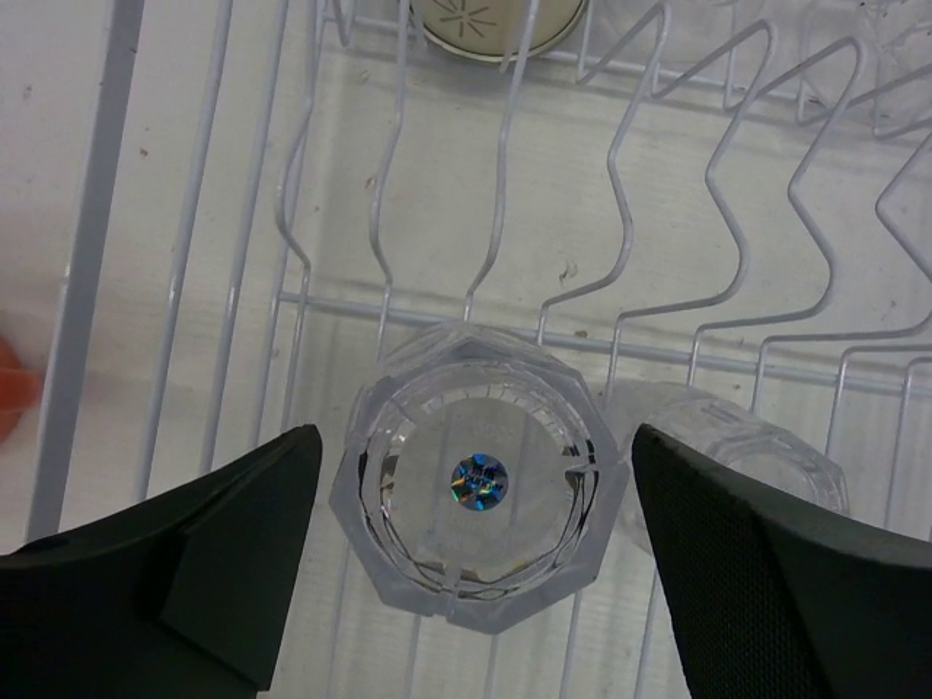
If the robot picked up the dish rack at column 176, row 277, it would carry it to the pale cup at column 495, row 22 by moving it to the right in the frame.
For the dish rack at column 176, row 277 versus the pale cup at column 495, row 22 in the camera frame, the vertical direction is down.
